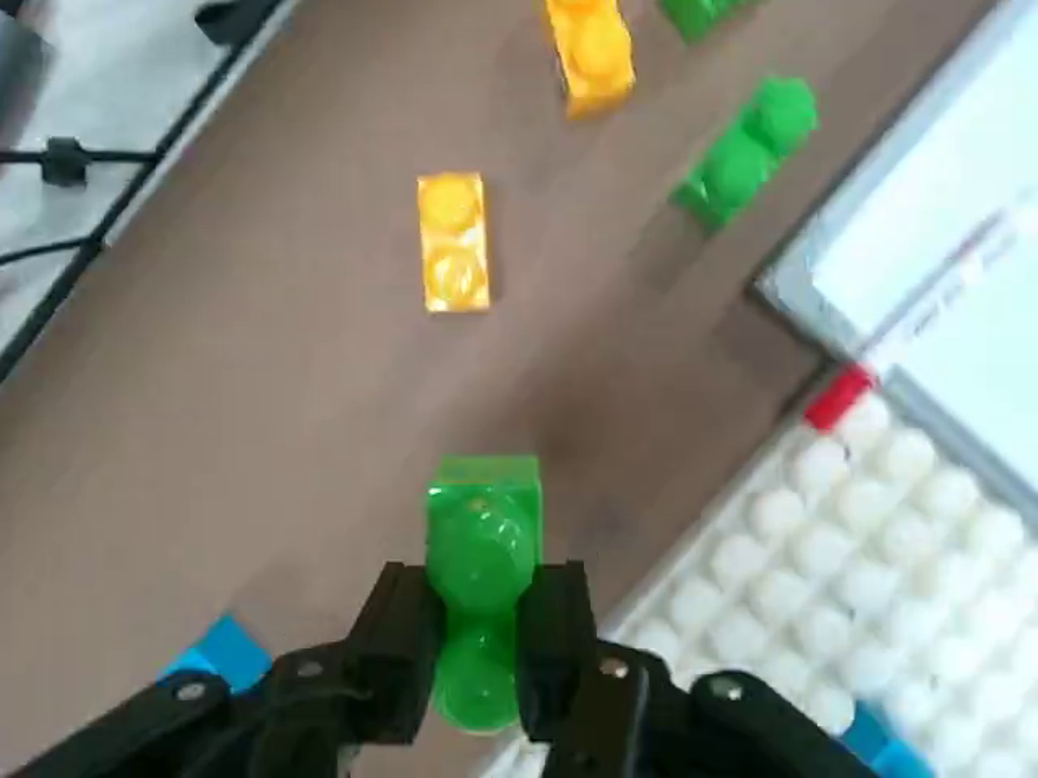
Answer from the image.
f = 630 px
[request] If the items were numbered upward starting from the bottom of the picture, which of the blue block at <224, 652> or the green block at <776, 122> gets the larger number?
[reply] The green block
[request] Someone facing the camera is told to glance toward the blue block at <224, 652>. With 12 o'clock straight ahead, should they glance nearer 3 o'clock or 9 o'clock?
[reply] 3 o'clock
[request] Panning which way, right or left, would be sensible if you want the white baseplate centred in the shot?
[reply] Right
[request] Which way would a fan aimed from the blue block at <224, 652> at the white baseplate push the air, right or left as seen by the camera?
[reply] Right
